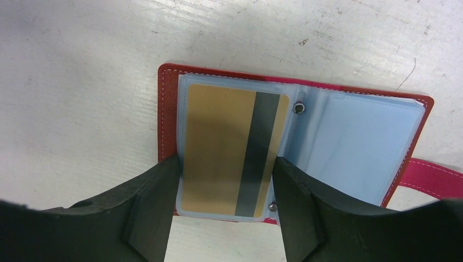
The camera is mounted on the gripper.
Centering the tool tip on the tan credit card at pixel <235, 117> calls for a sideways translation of 0.6 cm right.
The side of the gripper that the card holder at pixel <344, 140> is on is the right.
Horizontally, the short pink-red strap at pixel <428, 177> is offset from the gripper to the right.
